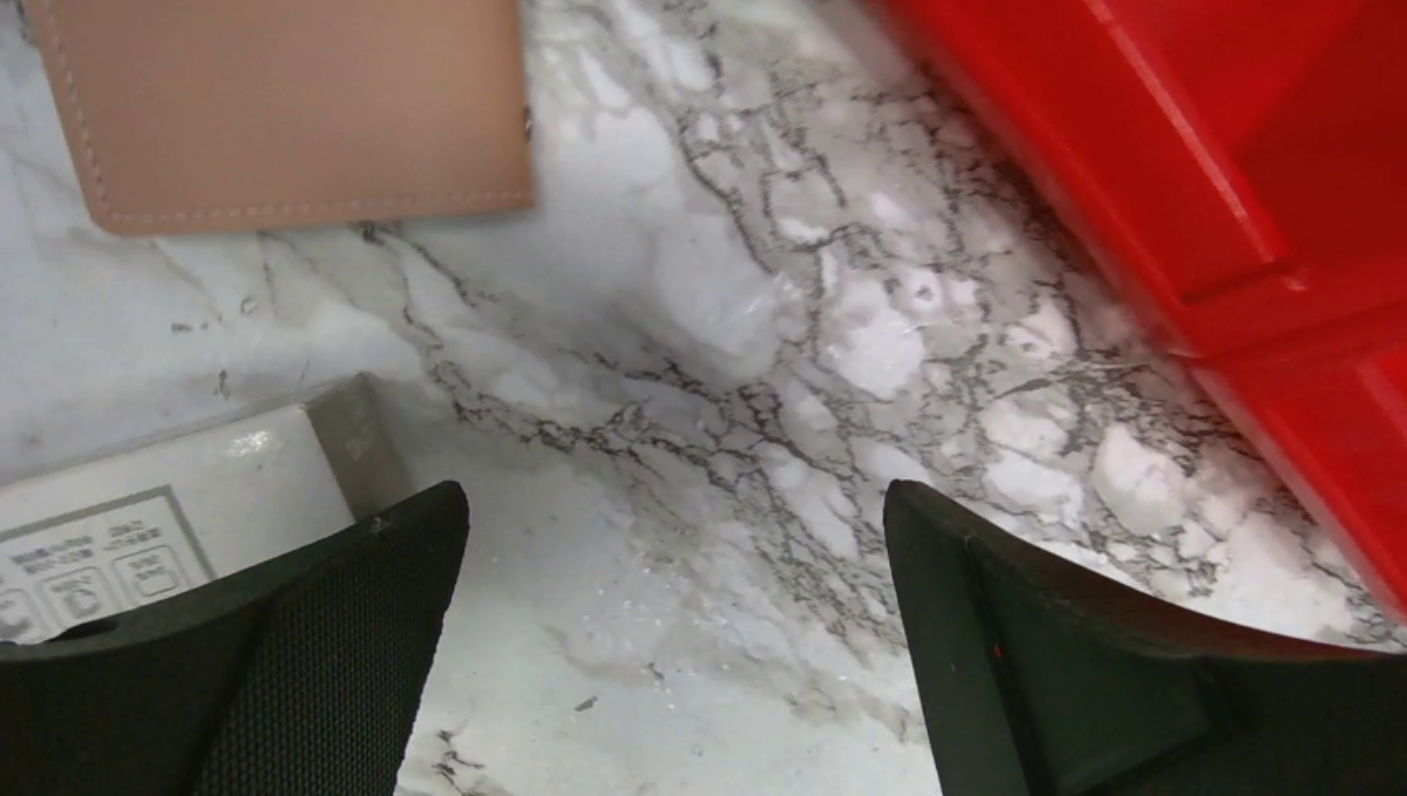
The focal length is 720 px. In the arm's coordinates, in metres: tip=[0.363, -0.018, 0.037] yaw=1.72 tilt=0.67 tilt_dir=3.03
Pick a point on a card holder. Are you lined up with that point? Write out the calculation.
Card holder: at (261, 115)
Going straight down, the gripper lands at: (658, 461)
Error right in the picture ≈ -0.071 m
Error up in the picture ≈ 0.072 m
Picture right, in the arm's axes = (cos(yaw), sin(yaw)) = (cos(1.72), sin(1.72)) = (-0.149, 0.989)
Picture up, in the arm's axes = (-sin(yaw), cos(yaw)) = (-0.989, -0.149)
Move = error right × picture right + error up × picture up = -0.071 × (-0.149, 0.989) + 0.072 × (-0.989, -0.149) = (-0.061, -0.081) m
Goal = tip + move = (0.363, -0.018) + (-0.061, -0.081) = (0.302, -0.099) m
Length of the move = √((-0.061)² + (-0.081)²) = 0.101 m
Lined up (within 0.02 m)? 0.101 ≥ 0.02, so no
